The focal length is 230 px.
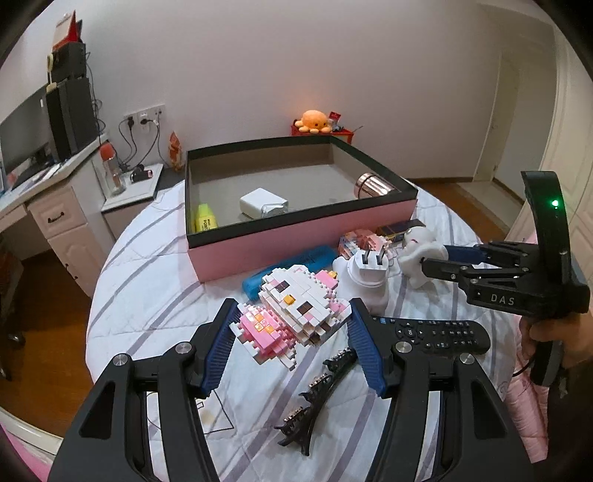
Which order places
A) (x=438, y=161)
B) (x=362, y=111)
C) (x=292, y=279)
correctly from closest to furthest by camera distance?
(x=292, y=279) → (x=362, y=111) → (x=438, y=161)

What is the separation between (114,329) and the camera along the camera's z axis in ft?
0.521

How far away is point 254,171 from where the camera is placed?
1.264ft

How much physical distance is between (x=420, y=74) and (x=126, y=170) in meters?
2.204

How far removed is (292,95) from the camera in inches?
45.15

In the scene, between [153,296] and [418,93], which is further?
[418,93]

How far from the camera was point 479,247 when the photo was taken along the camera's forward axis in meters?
0.182

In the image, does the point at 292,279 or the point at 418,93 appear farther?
the point at 418,93

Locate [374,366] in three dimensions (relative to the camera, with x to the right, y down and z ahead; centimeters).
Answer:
(2.9, 4.3, 6.8)

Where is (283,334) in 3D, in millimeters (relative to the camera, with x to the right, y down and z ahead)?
(-3, 40, 95)

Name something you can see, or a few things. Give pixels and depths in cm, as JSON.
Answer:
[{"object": "brittle brick-built cat", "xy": [293, 315], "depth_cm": 9.4}]

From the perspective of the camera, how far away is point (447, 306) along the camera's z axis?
7.65 inches

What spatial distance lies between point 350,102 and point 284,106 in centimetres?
46.2

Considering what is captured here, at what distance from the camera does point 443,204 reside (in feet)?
1.152

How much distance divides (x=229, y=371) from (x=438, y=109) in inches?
92.46

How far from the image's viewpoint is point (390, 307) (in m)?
0.199

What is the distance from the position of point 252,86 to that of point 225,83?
15.6cm

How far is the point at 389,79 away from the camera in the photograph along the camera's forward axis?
121.7 cm
